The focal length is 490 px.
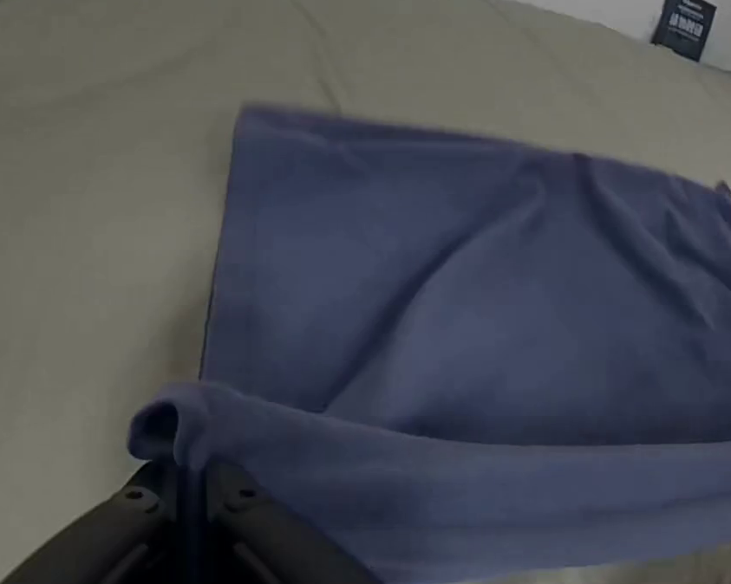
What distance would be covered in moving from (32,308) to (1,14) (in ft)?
1.754

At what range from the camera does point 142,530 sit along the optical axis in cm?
7.2

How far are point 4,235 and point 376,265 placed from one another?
9.67 inches

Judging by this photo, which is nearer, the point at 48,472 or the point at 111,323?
the point at 48,472

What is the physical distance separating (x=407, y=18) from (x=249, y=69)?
0.933 ft

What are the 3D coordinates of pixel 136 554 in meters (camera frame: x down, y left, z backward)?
(0.044, 0.033, -0.067)

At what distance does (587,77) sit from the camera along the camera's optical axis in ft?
2.002

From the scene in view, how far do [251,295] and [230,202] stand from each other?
7.7 centimetres

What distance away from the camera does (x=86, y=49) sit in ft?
1.389

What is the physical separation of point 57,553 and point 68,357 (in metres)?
0.205

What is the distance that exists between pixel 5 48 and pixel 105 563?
23.38 inches

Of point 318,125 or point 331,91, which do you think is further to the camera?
point 331,91

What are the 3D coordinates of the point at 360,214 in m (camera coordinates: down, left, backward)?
(-0.049, 0.002, -0.319)

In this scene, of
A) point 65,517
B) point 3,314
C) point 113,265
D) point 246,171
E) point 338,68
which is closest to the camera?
point 65,517

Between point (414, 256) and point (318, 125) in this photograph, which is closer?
point (414, 256)

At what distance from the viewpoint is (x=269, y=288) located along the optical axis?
0.913 ft

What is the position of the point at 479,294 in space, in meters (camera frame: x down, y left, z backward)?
(0.002, -0.068, -0.290)

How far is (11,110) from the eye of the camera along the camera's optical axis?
0.338m

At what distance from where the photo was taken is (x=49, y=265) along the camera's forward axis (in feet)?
0.851

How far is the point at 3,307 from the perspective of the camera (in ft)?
0.766

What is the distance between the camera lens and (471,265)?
0.299 m

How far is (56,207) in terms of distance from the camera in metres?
0.286

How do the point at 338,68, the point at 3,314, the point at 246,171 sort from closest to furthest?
the point at 3,314, the point at 246,171, the point at 338,68
